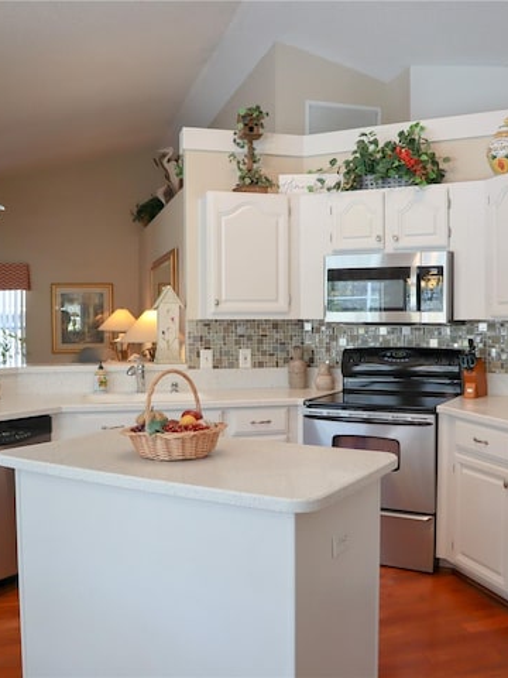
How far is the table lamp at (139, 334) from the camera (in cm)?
486.3
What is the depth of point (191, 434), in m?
2.043
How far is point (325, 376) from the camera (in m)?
4.223
